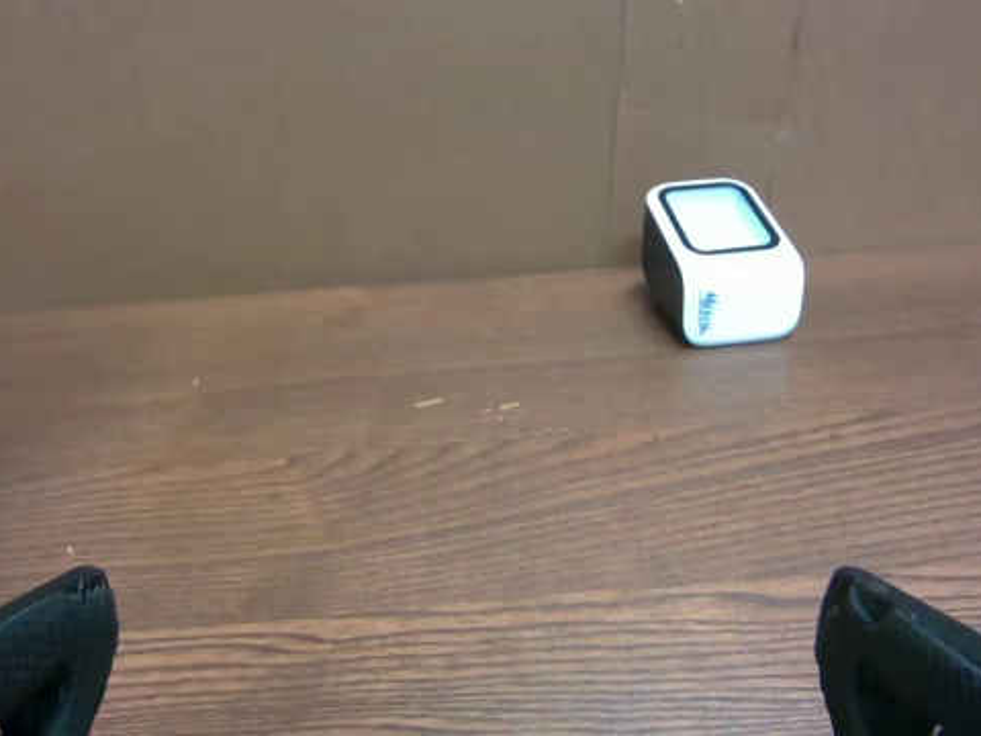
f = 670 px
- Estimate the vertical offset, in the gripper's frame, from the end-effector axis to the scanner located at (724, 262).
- 6.4cm down.
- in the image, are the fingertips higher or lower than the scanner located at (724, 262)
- Lower.
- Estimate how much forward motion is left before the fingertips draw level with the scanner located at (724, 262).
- 37.9cm.
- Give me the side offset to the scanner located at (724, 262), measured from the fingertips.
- 18.7cm to the right.
